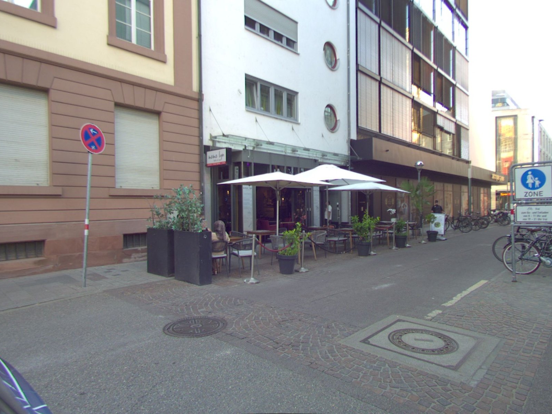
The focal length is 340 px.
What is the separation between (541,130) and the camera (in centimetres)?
7024

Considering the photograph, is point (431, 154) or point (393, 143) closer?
point (393, 143)

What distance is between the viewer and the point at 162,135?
32.5ft

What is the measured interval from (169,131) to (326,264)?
5782 millimetres

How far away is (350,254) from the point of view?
35.0 feet

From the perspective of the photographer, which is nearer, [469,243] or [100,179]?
[100,179]

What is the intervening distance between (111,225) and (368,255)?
283 inches

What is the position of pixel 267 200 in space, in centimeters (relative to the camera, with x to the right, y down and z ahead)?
(-50, -40, 2080)

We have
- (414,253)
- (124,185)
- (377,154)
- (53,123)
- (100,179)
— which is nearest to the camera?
(53,123)

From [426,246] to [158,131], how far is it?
1032cm

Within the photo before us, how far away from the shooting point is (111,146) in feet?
29.2

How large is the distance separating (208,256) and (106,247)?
11.8 feet

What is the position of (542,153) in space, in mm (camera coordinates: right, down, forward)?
(55491, -10791, 70236)

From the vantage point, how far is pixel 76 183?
8.35 meters

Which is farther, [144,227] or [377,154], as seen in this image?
[377,154]

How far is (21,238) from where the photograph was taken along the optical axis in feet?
24.6

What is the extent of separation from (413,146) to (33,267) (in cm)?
2145

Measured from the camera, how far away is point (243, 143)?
12.1 metres

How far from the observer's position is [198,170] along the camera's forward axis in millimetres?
10763

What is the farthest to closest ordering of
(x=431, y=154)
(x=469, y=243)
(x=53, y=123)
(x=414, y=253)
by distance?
(x=431, y=154) > (x=469, y=243) > (x=414, y=253) > (x=53, y=123)

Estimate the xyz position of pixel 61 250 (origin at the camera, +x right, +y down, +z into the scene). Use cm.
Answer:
(-492, 97, 805)

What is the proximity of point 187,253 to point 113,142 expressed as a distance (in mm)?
4084

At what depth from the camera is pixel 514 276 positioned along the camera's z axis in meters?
6.53
